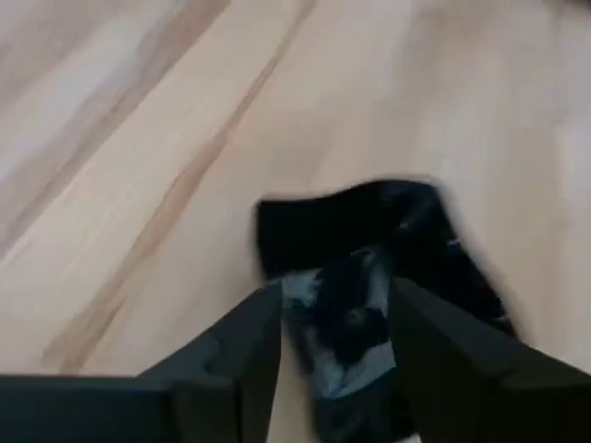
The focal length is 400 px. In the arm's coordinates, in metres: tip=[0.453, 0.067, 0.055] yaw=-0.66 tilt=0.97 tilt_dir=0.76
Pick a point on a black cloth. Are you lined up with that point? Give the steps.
Black cloth: at (372, 304)
Where the gripper would land if lowered vertically: (301, 337)
Gap right in the picture: about 0.024 m
Gap up in the picture: about 0.011 m
Picture right, in the arm's axes = (cos(yaw), sin(yaw)) = (cos(-0.66), sin(-0.66)) = (0.790, -0.613)
Picture up, in the arm's axes = (-sin(yaw), cos(yaw)) = (0.613, 0.790)
Move = gap right * picture right + gap up * picture up = 0.024 * (0.790, -0.613) + 0.011 * (0.613, 0.790) = (0.026, -0.006) m
Target = tip + move = (0.453, 0.067) + (0.026, -0.006) = (0.479, 0.061) m
Length of the move = sqrt(0.026^2 + (-0.006)^2) = 0.027 m
Lined up (within 0.02 m)? 0.027 >= 0.02, so no
